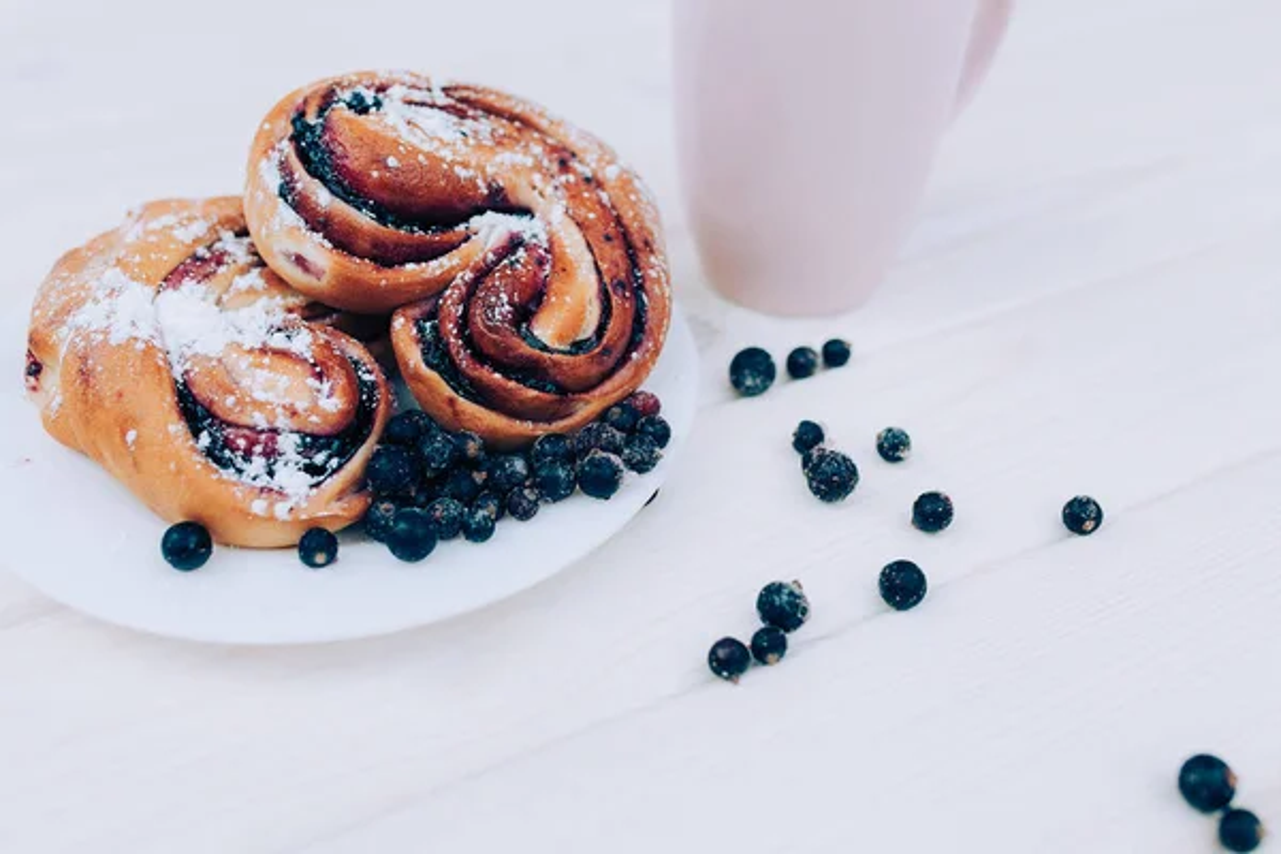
How long would a straight line from the pastry swirl at (x=468, y=244) to pixel (x=1017, y=280) be in inches? Answer in JSON. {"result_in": 6.5}
Of pixel (x=1017, y=280) and the pastry swirl at (x=468, y=244), which one is farther from the camera? Answer in JSON. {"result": "pixel (x=1017, y=280)"}
Compute the depth of pixel (x=769, y=415) in camera coordinates. (in inches) Answer in JSON. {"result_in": 18.9}
Checking: how far is pixel (x=897, y=26) from my camera right now in inches? Answer in JSON. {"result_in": 17.9}
Depth reading at pixel (x=955, y=321) in inches? Answer in JSON. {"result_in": 20.3}
